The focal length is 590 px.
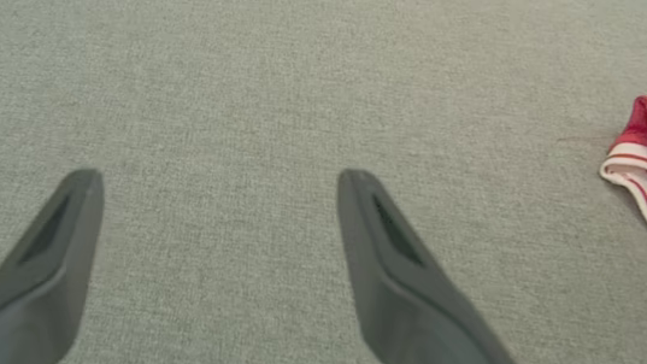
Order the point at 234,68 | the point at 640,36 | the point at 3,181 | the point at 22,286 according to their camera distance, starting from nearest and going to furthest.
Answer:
the point at 22,286 → the point at 3,181 → the point at 234,68 → the point at 640,36

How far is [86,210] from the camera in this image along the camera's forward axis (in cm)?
8.8

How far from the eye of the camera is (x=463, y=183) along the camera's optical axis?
283 millimetres

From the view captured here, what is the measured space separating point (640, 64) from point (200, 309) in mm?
325

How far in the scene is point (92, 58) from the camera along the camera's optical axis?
11.73 inches

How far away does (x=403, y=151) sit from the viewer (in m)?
0.29

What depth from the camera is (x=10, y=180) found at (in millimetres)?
229

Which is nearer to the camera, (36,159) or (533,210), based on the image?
(36,159)

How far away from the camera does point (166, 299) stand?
0.692 feet

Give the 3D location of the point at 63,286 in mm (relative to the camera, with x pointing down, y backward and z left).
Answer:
(15, -76, 35)

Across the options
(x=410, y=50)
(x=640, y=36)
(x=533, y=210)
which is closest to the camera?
(x=533, y=210)

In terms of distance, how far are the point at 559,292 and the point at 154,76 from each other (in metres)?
0.21

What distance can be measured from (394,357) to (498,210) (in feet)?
0.66

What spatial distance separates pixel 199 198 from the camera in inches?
9.59

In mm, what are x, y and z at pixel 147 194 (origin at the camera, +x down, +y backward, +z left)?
(5, -240, 73)

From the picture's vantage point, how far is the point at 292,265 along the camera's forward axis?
9.15 inches

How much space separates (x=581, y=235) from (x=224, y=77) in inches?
7.08

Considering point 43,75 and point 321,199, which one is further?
point 43,75

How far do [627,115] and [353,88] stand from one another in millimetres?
149

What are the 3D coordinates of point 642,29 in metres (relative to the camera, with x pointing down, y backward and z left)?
(-0.108, -0.453, -0.220)

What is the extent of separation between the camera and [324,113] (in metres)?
0.30

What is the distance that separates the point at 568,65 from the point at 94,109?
279 millimetres

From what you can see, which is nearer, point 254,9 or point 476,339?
point 476,339
